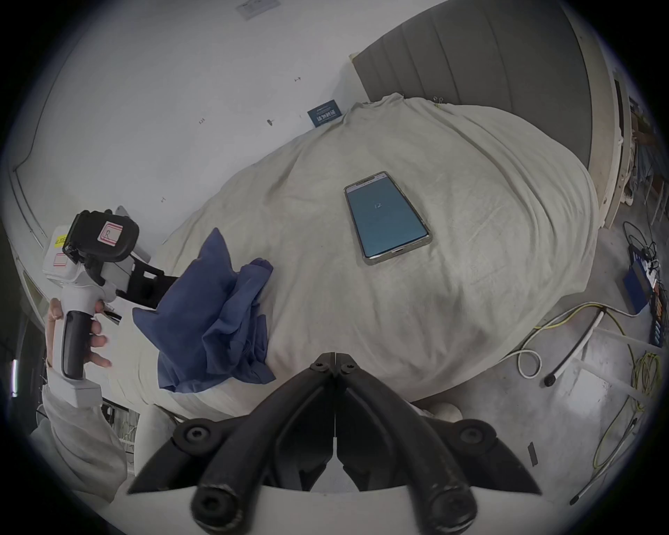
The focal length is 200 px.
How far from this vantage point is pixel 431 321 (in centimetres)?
16.4

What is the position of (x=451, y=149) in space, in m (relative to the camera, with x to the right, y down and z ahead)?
(0.193, -0.195, 0.253)

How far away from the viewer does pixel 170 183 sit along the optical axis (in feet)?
3.30

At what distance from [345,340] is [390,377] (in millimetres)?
65

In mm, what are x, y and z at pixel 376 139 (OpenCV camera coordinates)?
(96, -293, 385)

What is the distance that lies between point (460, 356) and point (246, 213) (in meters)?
0.51

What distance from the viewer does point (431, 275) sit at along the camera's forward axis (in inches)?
6.86

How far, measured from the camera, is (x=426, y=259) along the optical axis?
0.602 ft

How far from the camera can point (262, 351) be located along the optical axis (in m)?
0.21

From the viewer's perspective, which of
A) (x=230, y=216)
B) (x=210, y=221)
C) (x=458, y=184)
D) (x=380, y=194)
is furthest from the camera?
(x=210, y=221)

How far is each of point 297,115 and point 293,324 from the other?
1.21 meters

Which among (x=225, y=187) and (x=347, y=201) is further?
(x=225, y=187)

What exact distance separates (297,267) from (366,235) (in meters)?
0.10

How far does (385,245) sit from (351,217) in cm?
8.0

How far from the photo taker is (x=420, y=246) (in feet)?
0.63

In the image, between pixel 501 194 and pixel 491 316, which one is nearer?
pixel 491 316

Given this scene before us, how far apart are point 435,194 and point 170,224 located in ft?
5.82

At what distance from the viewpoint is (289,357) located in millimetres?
196

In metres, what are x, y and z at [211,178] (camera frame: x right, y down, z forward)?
(-0.822, -0.598, 1.072)

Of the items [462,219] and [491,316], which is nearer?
[491,316]

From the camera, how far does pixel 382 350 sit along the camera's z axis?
0.17 m

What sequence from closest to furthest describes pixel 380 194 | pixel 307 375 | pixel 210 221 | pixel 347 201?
pixel 307 375 < pixel 380 194 < pixel 347 201 < pixel 210 221

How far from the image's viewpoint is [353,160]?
370 mm
